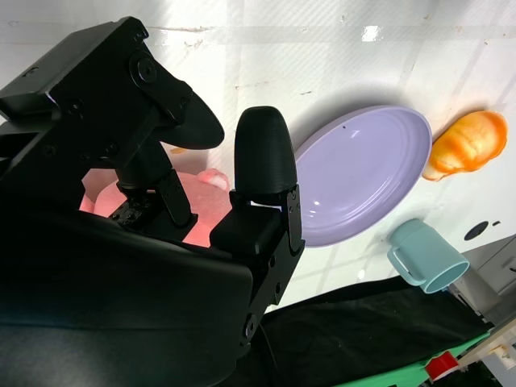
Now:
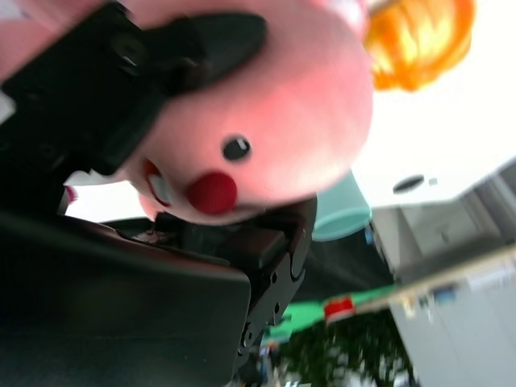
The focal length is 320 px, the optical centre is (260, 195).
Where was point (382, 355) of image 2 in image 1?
out of view
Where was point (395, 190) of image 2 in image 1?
[466, 237]
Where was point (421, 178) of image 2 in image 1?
[486, 223]
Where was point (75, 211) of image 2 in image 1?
hidden
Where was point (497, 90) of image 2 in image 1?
out of view
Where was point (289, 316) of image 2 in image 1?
[393, 386]
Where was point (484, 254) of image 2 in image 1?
out of view
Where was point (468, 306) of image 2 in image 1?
out of view
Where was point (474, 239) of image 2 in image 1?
out of view
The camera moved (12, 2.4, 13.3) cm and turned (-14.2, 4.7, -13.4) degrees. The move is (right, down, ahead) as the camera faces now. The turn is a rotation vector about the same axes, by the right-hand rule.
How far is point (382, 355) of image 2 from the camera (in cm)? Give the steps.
In image 1: out of view, so can't triangulate
Estimated depth ≈ 436.0 cm
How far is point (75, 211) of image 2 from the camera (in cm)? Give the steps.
In image 1: hidden, so can't triangulate
Estimated depth ≈ 39.3 cm
